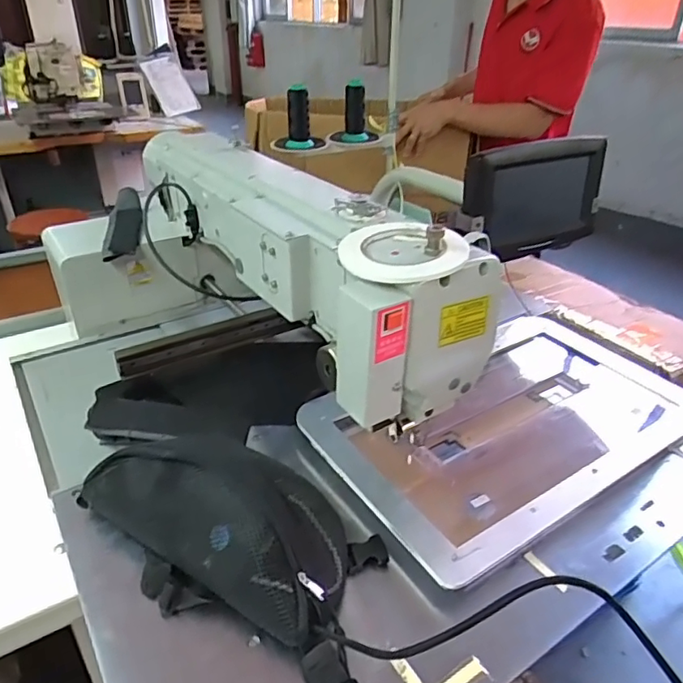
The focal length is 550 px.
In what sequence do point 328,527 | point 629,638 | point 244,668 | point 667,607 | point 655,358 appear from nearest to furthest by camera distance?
point 244,668 < point 328,527 < point 655,358 < point 629,638 < point 667,607

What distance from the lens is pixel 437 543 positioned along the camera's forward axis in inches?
20.28

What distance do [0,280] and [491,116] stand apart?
1.309m

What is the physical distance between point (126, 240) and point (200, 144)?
196 mm

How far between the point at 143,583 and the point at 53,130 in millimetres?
2318

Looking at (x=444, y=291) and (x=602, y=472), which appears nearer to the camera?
(x=444, y=291)

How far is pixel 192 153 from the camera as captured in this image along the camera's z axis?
87.5cm

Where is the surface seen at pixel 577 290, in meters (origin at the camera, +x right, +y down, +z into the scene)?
(0.500, -0.108, 1.174)

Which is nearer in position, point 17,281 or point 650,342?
point 650,342

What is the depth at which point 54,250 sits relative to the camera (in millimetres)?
879

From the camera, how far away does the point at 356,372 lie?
0.499 meters

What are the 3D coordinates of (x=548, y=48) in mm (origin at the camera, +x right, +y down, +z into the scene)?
(480, -679, 1281)

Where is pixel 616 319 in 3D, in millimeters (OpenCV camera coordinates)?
(539, -44, 1087)

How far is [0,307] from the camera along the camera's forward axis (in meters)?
1.448

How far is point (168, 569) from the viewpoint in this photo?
492 mm

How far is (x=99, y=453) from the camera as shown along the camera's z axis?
0.648 metres

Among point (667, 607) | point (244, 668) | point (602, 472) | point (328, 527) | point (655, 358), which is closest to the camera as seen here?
point (244, 668)

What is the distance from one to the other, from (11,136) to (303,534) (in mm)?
2435

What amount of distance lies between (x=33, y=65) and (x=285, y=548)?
2.396 meters

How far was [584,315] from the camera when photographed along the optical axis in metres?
1.121

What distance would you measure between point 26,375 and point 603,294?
1099 mm

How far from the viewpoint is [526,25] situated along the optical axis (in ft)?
4.334

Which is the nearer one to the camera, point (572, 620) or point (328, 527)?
point (572, 620)
